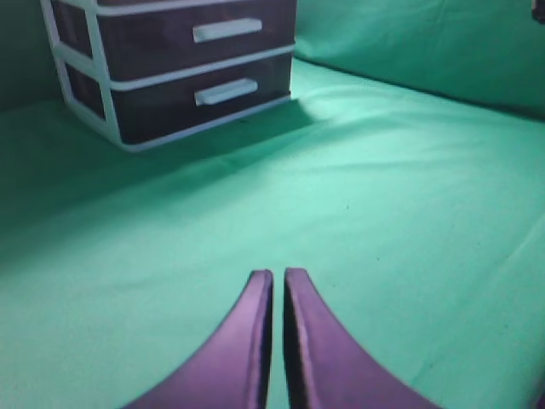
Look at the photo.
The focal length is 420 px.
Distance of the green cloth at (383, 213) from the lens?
Along the camera's viewing axis, the green cloth at (383, 213) is 19.6 inches out.
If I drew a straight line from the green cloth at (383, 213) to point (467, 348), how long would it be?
The actual distance between the green cloth at (383, 213) and point (467, 348) is close to 7.4 inches.
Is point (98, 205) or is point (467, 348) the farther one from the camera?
Of point (98, 205) and point (467, 348), the one farther from the camera is point (98, 205).
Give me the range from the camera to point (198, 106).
The camera is separated from point (198, 106) by 25.6 inches.
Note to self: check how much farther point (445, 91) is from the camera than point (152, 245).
In this image, point (445, 91) is behind point (152, 245) by roughly 14.7 inches.
